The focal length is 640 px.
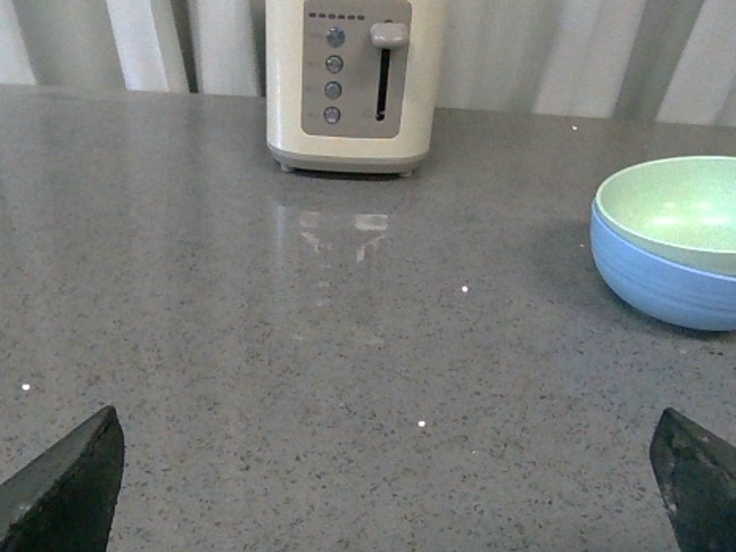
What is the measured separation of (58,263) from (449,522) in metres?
0.320

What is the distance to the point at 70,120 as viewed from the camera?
0.720m

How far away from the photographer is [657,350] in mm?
383

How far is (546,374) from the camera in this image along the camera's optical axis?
35.6 cm

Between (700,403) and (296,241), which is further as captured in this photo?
(296,241)

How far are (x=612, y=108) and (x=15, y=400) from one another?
75.5 centimetres

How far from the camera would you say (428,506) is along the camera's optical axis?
0.884ft

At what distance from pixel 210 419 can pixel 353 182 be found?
1.088ft

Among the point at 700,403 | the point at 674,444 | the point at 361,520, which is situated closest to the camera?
the point at 674,444

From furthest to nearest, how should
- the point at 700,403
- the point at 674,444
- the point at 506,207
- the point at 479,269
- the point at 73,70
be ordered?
the point at 73,70 → the point at 506,207 → the point at 479,269 → the point at 700,403 → the point at 674,444

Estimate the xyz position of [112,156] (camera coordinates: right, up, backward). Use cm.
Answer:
(-25.5, 11.9, -61.9)

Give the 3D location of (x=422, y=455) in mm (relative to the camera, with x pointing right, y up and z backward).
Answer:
(25, -84, -295)

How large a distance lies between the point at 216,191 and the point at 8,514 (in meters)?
0.506

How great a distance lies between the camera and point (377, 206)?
54.6cm

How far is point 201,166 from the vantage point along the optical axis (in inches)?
24.00

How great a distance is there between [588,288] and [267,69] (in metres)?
0.318

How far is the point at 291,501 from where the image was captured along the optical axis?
26.6 centimetres

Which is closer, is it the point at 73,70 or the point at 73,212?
the point at 73,212

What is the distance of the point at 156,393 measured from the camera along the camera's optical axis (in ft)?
1.043

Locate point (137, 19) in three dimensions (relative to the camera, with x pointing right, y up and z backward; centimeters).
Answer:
(-28.1, 31.2, -76.2)

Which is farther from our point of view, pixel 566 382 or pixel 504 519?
pixel 566 382

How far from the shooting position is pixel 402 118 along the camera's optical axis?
544mm

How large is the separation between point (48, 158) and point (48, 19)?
0.964 ft
